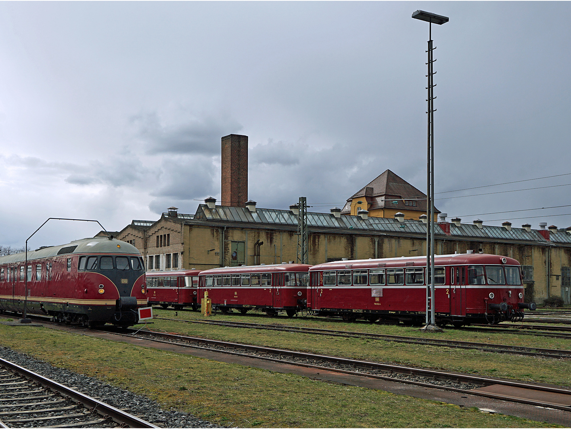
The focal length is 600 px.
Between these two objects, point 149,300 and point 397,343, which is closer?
point 397,343

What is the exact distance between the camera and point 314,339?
65.7 ft

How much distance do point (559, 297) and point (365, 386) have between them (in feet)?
206

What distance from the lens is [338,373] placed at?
12965mm

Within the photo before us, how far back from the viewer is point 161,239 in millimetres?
55863

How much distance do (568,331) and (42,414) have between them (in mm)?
22597

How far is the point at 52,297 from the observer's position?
80.3ft

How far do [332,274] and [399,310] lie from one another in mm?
4939

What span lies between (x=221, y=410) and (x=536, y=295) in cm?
6418

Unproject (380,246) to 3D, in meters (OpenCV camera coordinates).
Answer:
(9.46, 3.25, 60.55)

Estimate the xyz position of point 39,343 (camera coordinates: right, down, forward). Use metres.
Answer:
(-7.37, 3.87, 17.37)

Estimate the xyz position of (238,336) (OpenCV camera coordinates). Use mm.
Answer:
(-1637, 4274, 20826)

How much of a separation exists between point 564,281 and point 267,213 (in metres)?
36.2

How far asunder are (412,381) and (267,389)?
3201 mm

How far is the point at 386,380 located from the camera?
12.2 m

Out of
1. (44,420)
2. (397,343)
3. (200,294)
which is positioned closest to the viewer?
(44,420)

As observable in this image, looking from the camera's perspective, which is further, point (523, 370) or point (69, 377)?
point (523, 370)

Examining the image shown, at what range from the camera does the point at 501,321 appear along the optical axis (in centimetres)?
2420

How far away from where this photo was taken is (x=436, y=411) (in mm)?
9321

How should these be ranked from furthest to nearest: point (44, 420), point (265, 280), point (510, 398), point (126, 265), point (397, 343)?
point (265, 280), point (126, 265), point (397, 343), point (510, 398), point (44, 420)

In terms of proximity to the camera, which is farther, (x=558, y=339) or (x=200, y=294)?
(x=200, y=294)

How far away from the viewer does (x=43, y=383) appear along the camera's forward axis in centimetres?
1048

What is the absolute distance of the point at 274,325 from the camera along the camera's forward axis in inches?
1027
